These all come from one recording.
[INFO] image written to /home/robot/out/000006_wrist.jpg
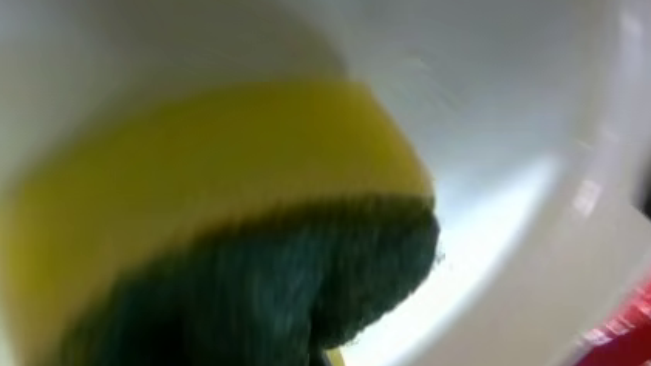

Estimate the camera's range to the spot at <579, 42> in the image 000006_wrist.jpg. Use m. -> Roughly 0.097 metres
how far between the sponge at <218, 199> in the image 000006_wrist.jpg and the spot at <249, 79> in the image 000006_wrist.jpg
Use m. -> Roughly 0.019 metres
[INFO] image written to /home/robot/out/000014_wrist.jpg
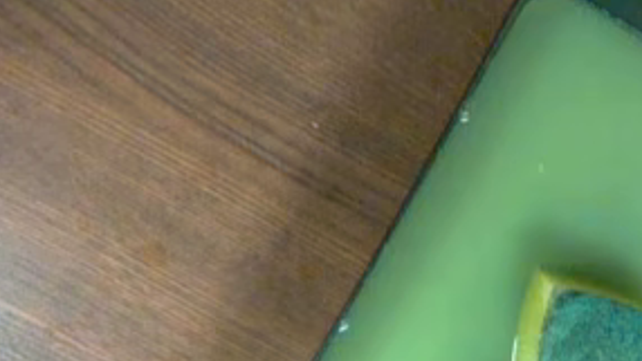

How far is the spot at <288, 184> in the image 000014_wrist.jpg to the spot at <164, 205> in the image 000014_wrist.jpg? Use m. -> Roughly 0.052 metres
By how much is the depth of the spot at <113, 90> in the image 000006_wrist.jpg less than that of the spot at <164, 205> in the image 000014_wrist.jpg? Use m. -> 0.242 metres
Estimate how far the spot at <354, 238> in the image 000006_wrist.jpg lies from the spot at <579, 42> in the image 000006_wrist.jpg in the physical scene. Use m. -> Roughly 0.059 metres
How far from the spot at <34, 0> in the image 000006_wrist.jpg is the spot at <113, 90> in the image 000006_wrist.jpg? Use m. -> Roughly 0.015 metres
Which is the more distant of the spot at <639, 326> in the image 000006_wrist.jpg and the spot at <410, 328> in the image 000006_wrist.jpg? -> The spot at <639, 326> in the image 000006_wrist.jpg
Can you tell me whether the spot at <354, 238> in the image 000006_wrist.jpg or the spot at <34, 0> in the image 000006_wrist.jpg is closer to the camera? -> The spot at <34, 0> in the image 000006_wrist.jpg
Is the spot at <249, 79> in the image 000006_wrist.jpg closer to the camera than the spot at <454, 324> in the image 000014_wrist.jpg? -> Yes
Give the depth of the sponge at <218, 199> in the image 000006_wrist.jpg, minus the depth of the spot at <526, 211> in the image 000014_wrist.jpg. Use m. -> -0.230 metres
